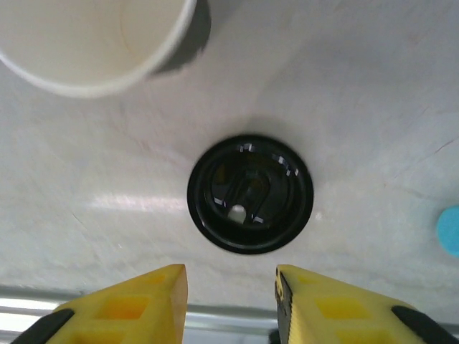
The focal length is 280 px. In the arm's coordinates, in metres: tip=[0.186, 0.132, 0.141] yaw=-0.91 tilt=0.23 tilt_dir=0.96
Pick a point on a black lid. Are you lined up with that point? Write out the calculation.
Black lid: at (251, 193)
Where the gripper would land: (241, 179)
Offset right in the picture: about 0.008 m
Offset up in the picture: about -0.011 m
Picture right, in the arm's axes = (cos(yaw), sin(yaw)) = (cos(-0.91), sin(-0.91)) = (0.614, -0.790)
Picture up, in the arm's axes = (-sin(yaw), cos(yaw)) = (0.790, 0.614)
Move = offset right * picture right + offset up * picture up = 0.008 * (0.614, -0.790) + (-0.011) * (0.790, 0.614) = (-0.004, -0.013) m
Goal = tip + move = (0.186, 0.132) + (-0.004, -0.013) = (0.182, 0.119) m
Length of the move = sqrt((-0.004)^2 + (-0.013)^2) = 0.014 m
Lined up (within 0.02 m)? 0.014 < 0.02, so yes
